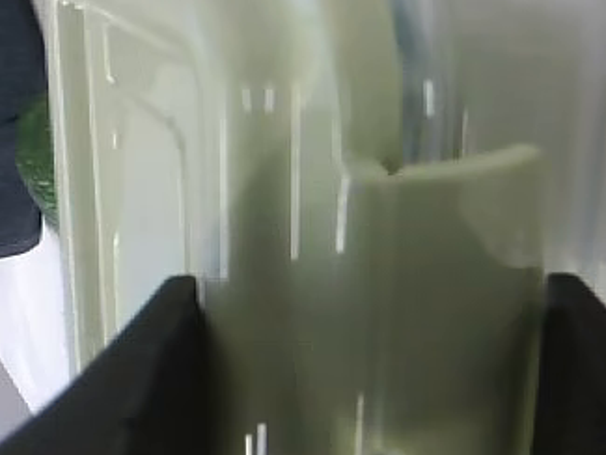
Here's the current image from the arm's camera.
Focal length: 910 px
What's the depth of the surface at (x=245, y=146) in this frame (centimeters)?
9.8 centimeters or so.
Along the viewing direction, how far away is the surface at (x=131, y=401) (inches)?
The surface at (x=131, y=401) sits about 3.5 inches away.
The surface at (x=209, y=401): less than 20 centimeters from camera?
yes
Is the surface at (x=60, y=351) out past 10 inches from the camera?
yes
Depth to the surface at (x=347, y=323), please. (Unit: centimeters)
The depth is 9.6 centimeters.
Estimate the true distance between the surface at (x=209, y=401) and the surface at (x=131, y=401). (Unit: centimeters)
~2.4 centimeters
